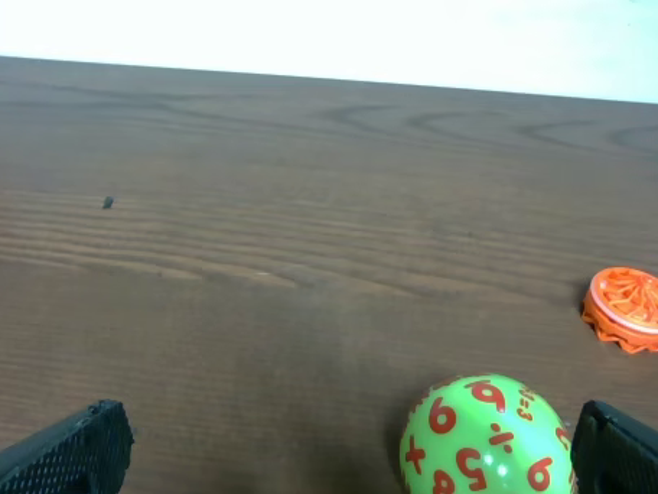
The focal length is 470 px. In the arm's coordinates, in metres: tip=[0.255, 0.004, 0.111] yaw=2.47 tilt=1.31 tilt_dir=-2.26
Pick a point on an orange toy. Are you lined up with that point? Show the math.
Orange toy: at (634, 305)
Where the gripper would land if it went straight down: below the picture
Gap right in the picture ≈ 0.172 m
Gap up in the picture ≈ 0.134 m
Picture right, in the arm's axes = (cos(yaw), sin(yaw)) = (cos(2.47), sin(2.47)) = (-0.783, 0.622)
Picture up, in the arm's axes = (-sin(yaw), cos(yaw)) = (-0.622, -0.783)
Move = gap right * picture right + gap up * picture up = 0.172 * (-0.783, 0.622) + 0.134 * (-0.622, -0.783) = (-0.218, 0.002) m
Target = tip + move = (0.255, 0.004) + (-0.218, 0.002) = (0.037, 0.006) m
Length of the move = sqrt((-0.218)^2 + 0.002^2) = 0.218 m
Lined up (within 0.02 m)? 0.218 >= 0.02, so no
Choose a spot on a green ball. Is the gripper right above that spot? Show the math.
Green ball: at (487, 441)
Where the gripper would land if it went straight down: below the picture
Gap right in the picture ≈ 0.052 m
Gap up in the picture ≈ 0.029 m
Picture right, in the arm's axes = (cos(yaw), sin(yaw)) = (cos(2.47), sin(2.47)) = (-0.783, 0.622)
Picture up, in the arm's axes = (-sin(yaw), cos(yaw)) = (-0.622, -0.783)
Move = gap right * picture right + gap up * picture up = 0.052 * (-0.783, 0.622) + 0.029 * (-0.622, -0.783) = (-0.059, 0.010) m
Target = tip + move = (0.255, 0.004) + (-0.059, 0.010) = (0.196, 0.014) m
Length of the move = sqrt((-0.059)^2 + 0.010^2) = 0.060 m
Lined up (within 0.02 m)? 0.060 >= 0.02, so no
